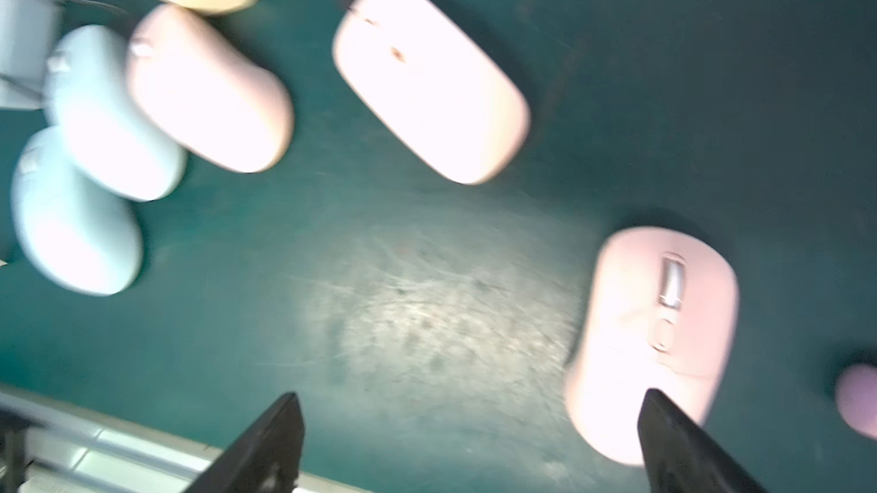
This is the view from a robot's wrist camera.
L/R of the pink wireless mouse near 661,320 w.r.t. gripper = Right
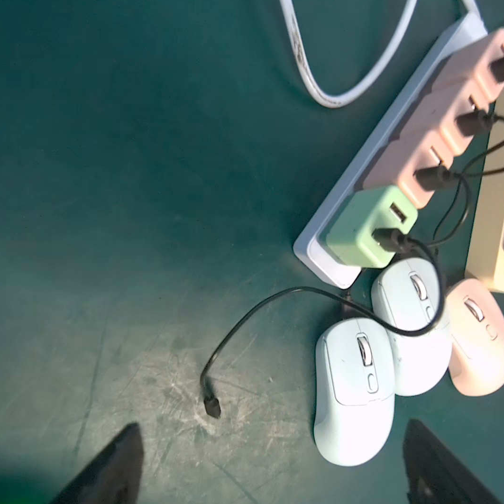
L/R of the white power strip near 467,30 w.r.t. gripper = Right
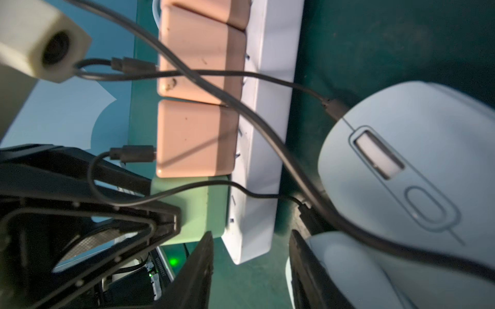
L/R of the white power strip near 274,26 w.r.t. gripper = Right
